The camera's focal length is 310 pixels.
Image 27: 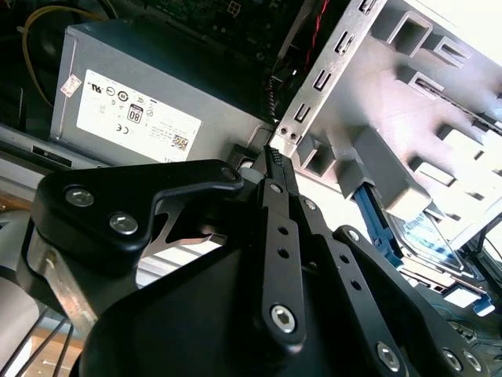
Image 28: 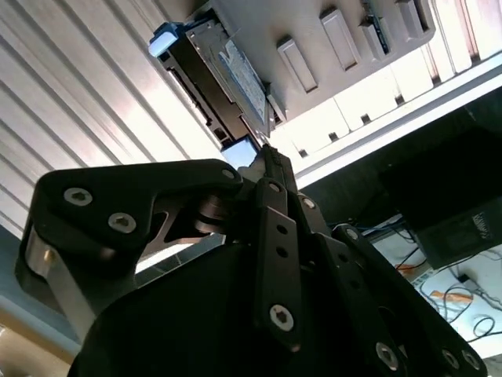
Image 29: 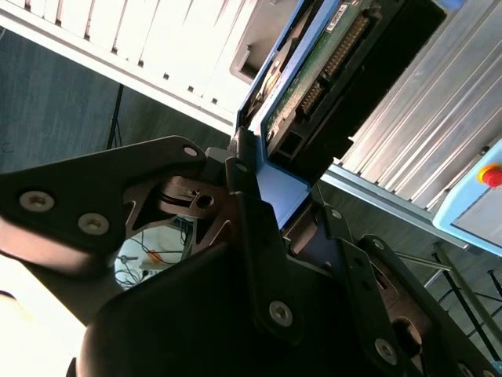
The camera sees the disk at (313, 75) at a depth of 0.119 meters.
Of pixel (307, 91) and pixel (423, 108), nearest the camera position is pixel (307, 91).
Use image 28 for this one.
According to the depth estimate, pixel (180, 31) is 0.169 meters from the camera.
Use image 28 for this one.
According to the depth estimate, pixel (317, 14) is 0.287 meters from the camera.
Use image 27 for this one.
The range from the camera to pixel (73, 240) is 0.069 meters.
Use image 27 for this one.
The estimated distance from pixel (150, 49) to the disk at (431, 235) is 0.318 meters.
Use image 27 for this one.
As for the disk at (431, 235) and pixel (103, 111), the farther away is the disk at (431, 235).
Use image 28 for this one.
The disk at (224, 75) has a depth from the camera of 0.191 meters.
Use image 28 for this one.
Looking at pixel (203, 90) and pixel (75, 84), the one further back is pixel (75, 84).
